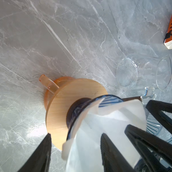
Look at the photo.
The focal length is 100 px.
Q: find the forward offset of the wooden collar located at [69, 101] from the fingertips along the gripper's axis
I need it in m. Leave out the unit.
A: 0.060
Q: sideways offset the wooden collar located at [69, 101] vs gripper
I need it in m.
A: 0.010 left
